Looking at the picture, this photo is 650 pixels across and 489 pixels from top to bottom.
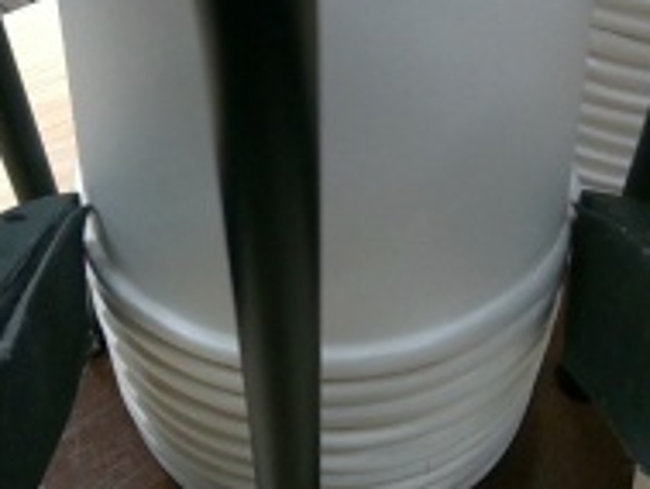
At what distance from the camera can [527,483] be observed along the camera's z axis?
123mm

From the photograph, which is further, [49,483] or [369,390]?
[49,483]

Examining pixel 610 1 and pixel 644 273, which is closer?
pixel 644 273

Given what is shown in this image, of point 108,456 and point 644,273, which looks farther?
point 108,456

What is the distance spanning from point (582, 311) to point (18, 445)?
66 mm

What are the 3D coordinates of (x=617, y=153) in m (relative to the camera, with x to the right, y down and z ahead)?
(0.057, -0.018, 0.150)

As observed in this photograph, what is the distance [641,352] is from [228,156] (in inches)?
2.45

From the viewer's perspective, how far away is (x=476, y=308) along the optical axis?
78 mm

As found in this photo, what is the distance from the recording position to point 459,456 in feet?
0.310

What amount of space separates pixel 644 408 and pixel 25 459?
0.065 meters

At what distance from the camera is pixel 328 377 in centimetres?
8.1

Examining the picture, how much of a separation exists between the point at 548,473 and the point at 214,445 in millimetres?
61

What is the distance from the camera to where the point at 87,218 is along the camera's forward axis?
8.8 centimetres

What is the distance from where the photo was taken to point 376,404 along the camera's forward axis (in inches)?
3.15

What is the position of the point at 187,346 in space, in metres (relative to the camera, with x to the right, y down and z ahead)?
(-0.014, 0.010, 0.078)

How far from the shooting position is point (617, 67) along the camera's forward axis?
13.9 centimetres

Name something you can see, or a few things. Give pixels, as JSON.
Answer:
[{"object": "wire cup holder", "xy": [263, 118]}]

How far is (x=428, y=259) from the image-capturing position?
2.77 inches
